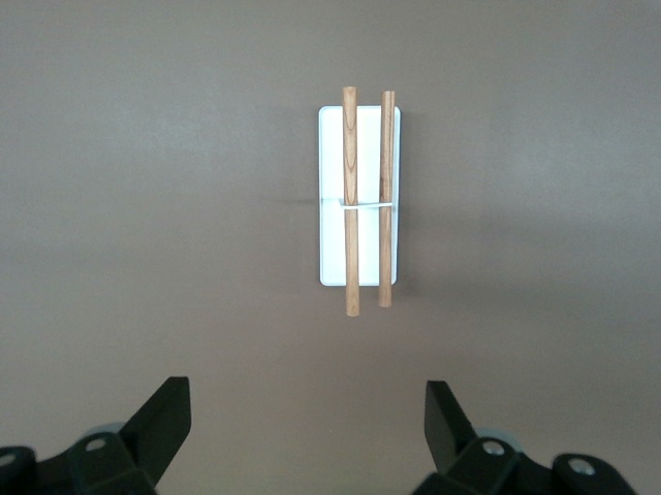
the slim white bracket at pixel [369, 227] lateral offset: 0.055 metres to the right
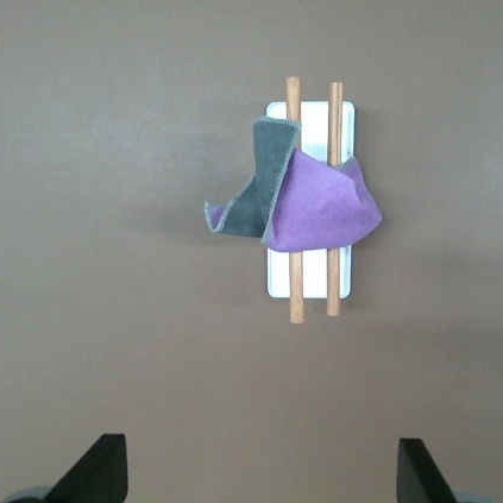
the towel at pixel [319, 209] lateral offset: 0.035 metres to the right
